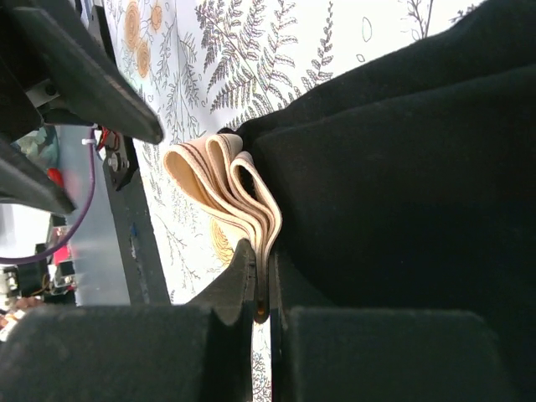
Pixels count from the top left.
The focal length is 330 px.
Align with the black fabric seen at (397, 169): left or right?
right
Align with the floral cloth seen at (214, 64): left or right?
left
How far should I advance the hand so its fingertips are level with the floral cloth seen at (214, 64), in cm?
10.2
